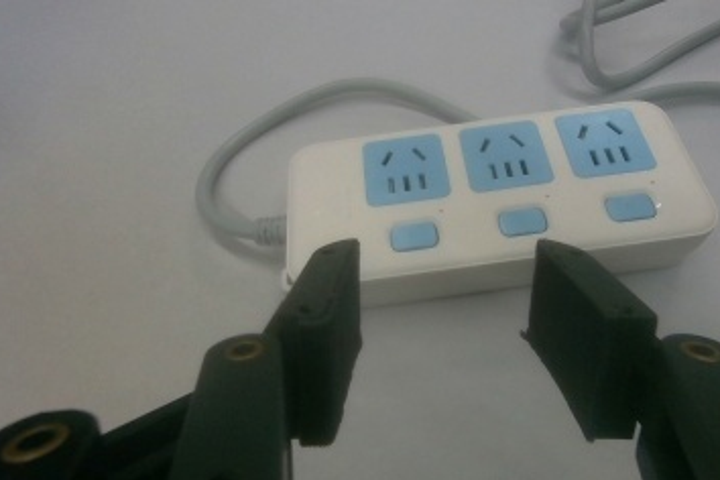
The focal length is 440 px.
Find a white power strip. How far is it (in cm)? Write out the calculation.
Position in the image: (448, 196)
Edges: (286, 232), (697, 176)
Apparent span = √((697 - 286)² + (232 - 176)²) = 415 px
Physical span ≈ 16.5 cm
Depth = focal length × physical span / apparent span = 440 × 16.5 / 415 = 17.5 cm
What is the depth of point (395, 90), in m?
0.242
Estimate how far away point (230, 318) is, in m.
0.192
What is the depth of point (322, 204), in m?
0.181
